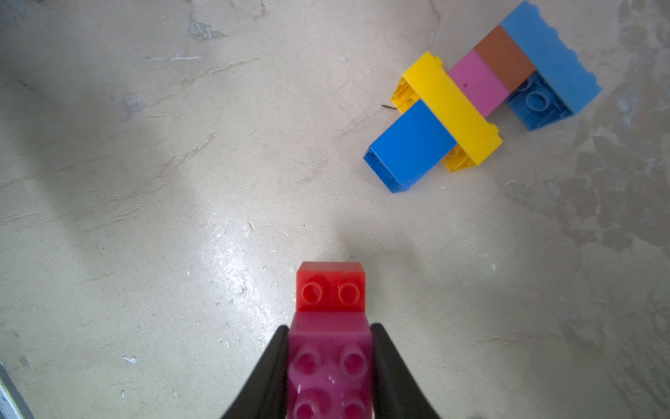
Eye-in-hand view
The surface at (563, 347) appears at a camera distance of 16.2cm.
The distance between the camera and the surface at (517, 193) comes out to 16.2cm.
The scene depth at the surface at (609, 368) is 16.1cm.
